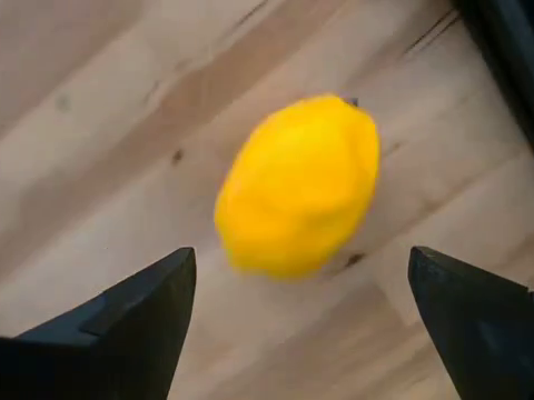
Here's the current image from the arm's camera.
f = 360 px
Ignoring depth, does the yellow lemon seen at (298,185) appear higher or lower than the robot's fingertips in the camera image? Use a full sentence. The yellow lemon seen at (298,185) is higher in the camera image.
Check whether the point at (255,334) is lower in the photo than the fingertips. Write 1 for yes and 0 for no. 1.
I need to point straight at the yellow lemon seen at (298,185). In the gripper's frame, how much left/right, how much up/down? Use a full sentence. The sideways and vertical offset from the gripper's axis to the yellow lemon seen at (298,185) is 0.3 centimeters left and 2.0 centimeters up.
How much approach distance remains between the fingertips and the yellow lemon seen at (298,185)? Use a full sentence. Measured along the approach axis, the fingertips are short of the yellow lemon seen at (298,185) by 1.3 centimeters.
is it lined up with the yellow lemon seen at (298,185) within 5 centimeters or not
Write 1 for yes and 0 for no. 1
